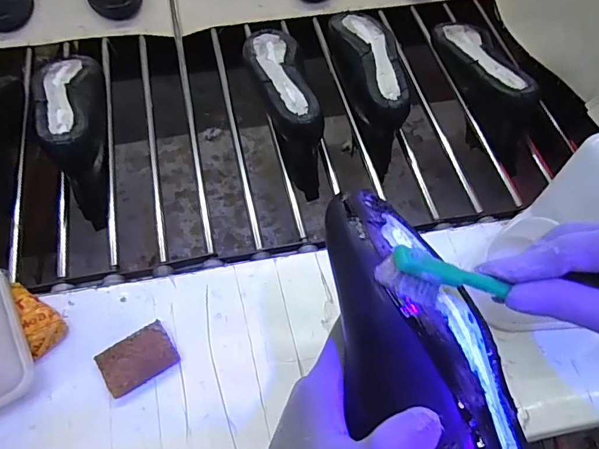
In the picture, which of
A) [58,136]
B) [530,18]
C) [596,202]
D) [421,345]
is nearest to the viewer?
[421,345]

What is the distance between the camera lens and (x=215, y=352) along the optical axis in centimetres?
46.3

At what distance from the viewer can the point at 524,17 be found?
1.981ft

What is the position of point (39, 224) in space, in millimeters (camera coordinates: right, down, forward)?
(-330, 1, 586)

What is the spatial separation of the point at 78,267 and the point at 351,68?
0.52 m

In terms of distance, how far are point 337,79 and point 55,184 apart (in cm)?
43.3

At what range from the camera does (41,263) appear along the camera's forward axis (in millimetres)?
563

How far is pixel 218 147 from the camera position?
86.7cm

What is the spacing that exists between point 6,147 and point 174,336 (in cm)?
36.3

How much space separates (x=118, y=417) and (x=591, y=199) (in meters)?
0.49

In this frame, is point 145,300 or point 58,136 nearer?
point 145,300

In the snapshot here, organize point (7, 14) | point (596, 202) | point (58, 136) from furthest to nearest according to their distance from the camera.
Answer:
point (7, 14)
point (58, 136)
point (596, 202)

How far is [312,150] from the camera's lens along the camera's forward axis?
2.011 ft

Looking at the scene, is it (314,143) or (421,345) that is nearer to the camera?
(421,345)

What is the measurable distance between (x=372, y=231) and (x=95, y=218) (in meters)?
0.47

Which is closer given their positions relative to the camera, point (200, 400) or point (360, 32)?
point (200, 400)

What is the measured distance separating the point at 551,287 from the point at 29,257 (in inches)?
22.44

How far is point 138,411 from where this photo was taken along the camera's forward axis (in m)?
0.43

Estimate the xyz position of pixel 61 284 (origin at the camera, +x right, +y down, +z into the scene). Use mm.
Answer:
(-275, 71, 531)

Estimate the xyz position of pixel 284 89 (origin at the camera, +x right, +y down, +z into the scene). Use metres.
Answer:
(-0.019, -0.179, 0.612)

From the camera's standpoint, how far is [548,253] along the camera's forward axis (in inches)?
8.93

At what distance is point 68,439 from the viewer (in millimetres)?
418

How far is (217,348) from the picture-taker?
46.5 cm
